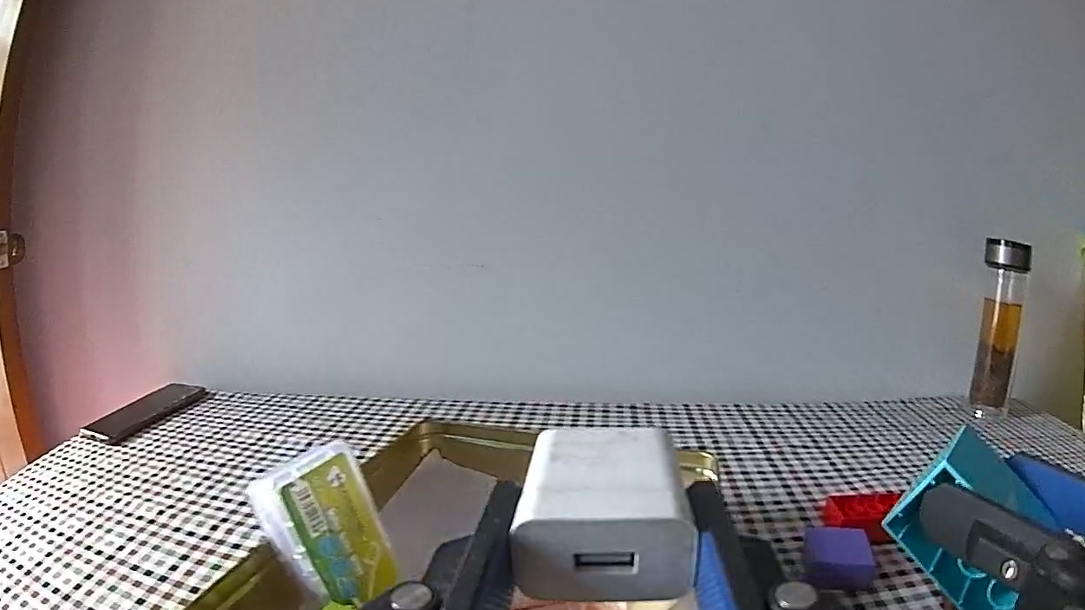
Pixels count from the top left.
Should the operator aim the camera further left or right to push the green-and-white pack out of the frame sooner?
right

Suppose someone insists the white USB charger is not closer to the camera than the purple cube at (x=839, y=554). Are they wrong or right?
wrong

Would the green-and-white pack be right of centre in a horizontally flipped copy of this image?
yes

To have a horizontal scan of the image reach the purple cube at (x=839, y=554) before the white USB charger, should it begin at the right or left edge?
right

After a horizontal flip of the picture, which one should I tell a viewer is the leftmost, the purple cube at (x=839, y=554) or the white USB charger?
the purple cube

